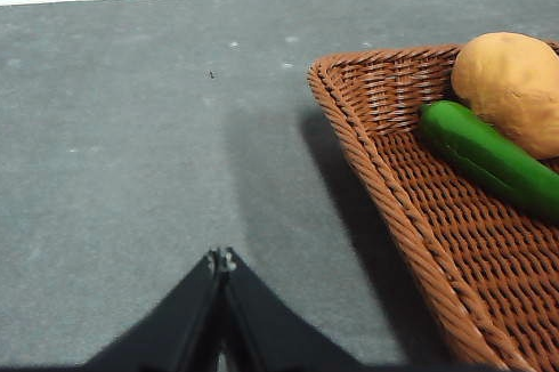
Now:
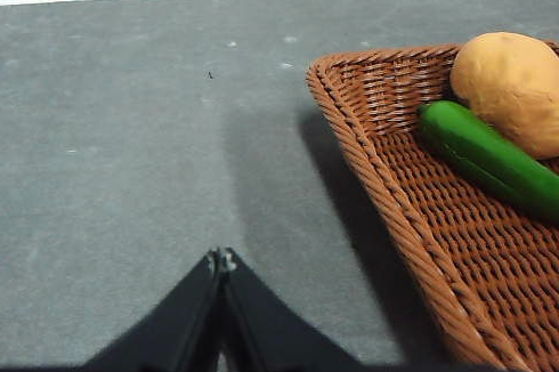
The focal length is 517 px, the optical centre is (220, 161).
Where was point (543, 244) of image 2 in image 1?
[543, 243]
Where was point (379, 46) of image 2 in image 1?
[380, 46]
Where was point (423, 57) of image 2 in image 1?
[425, 57]
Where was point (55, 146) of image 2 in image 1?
[56, 146]
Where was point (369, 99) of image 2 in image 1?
[370, 99]
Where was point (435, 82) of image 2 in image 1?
[436, 82]
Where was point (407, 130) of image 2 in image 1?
[408, 130]
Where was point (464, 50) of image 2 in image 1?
[465, 50]
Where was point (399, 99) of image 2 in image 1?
[400, 99]
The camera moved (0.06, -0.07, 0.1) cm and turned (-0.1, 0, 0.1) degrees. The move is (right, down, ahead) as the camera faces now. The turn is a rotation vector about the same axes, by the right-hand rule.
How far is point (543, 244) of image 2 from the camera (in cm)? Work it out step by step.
Match in image 1: (543, 243)
Lens distortion: small
Without the rotation = (543, 243) rotated by (0.1, 0, -0.1) degrees = (543, 242)
Shift in y = 242 − 244 = -2 px, too small to triangulate
Depth ≈ 27.7 cm
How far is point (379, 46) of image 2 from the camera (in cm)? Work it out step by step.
Match in image 1: (380, 46)
Lens distortion: small
Without the rotation = (380, 46) rotated by (0.1, 0, -0.1) degrees = (380, 45)
Shift in x = 380 − 379 = 1 px, too small to triangulate
Depth ≈ 55.2 cm
